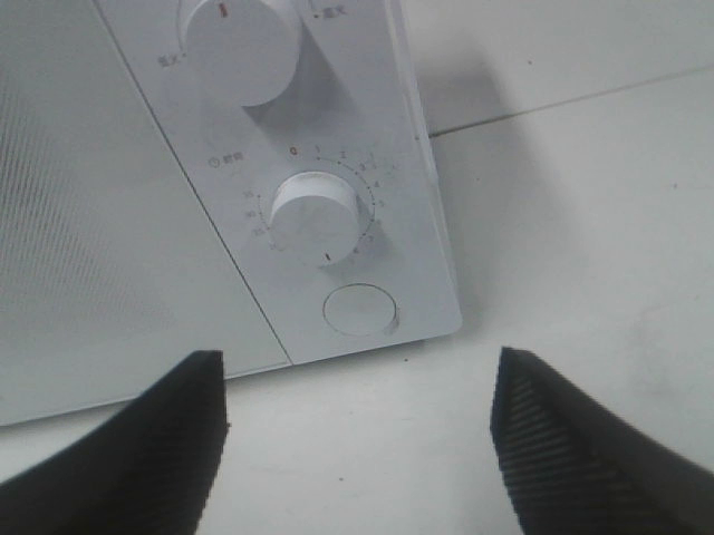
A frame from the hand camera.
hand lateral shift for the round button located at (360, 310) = right 0.5 centimeters
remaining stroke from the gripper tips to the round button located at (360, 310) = 14.5 centimeters
